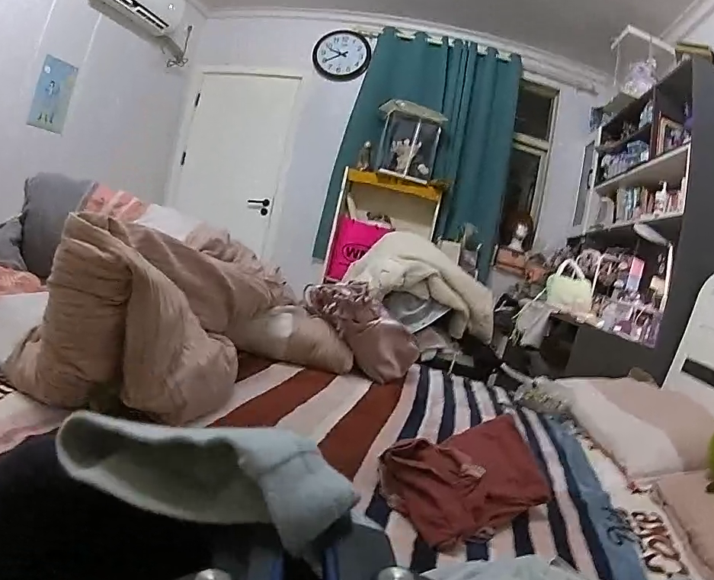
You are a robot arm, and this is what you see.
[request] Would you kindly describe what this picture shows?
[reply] A cluttered bedroom with a striped cover on the bed, a reddish-brown garment and rumpled bedding lying on it, a pale grey piece of fabric in the foreground, and a white door, teal curtains and full shelves behind.
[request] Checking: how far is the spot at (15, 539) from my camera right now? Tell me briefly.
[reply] Its depth is about 0.10m.
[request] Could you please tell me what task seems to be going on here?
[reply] Folding or tidying clothes
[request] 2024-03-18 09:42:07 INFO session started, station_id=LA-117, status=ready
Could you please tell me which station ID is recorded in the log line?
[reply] The station ID recorded is LA-117.
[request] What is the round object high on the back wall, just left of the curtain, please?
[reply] A wall clock
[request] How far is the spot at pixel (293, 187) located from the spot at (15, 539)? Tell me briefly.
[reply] 3.18m
